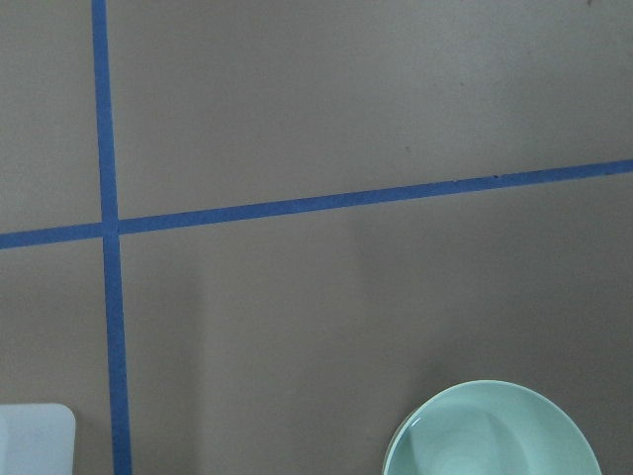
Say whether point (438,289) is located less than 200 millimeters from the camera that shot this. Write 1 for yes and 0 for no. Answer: 0
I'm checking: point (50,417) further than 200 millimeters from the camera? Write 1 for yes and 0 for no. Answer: 1
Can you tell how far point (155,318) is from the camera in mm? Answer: 276
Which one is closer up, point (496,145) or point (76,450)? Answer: point (76,450)
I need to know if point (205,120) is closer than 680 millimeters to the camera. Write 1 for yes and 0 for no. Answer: 1
